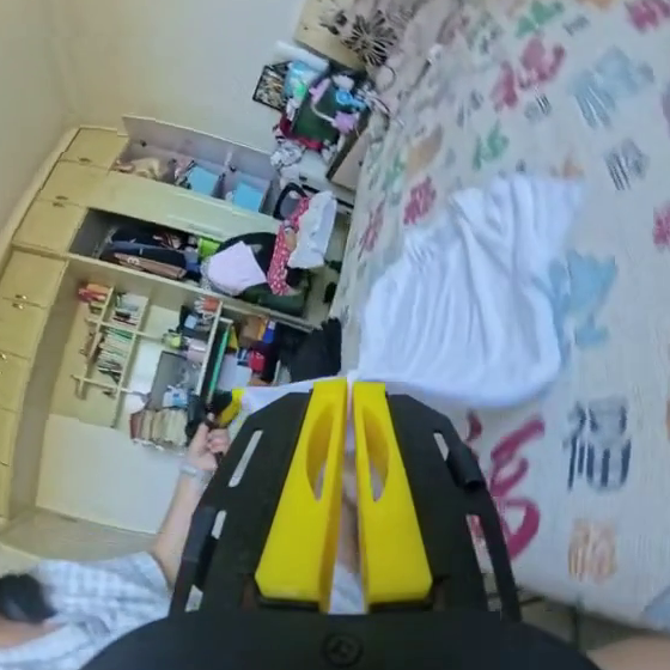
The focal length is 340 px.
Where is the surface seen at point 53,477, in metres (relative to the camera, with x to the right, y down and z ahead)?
(-2.537, 1.135, 2.208)

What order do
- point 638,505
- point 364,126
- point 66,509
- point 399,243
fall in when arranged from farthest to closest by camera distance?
1. point 66,509
2. point 364,126
3. point 399,243
4. point 638,505

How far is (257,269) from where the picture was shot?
1986 mm

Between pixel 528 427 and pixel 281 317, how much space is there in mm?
2396

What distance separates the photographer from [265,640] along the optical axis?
0.038 meters

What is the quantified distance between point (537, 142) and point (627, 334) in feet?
1.146

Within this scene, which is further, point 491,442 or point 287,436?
point 491,442

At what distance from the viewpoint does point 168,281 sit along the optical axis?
239.0cm

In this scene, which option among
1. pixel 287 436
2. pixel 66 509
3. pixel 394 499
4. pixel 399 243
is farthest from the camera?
pixel 66 509

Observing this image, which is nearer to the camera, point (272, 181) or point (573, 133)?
point (573, 133)

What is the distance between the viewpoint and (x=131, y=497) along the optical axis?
2410 millimetres

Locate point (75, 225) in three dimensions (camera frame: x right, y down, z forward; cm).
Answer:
(-203.6, -94.5, 220.1)

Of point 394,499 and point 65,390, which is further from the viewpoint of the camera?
point 65,390

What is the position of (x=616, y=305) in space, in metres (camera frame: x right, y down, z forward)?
(0.277, -0.041, 0.267)

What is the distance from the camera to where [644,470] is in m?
0.191

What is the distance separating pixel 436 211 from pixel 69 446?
3.244 metres

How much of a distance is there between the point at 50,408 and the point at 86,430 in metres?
0.405

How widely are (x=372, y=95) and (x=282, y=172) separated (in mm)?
927

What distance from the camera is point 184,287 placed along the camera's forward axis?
243.5cm

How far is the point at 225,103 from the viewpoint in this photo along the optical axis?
217.6cm

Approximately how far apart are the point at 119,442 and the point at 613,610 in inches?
126.31

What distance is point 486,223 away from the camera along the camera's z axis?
50.2 centimetres

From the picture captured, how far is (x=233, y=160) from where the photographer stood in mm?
2755
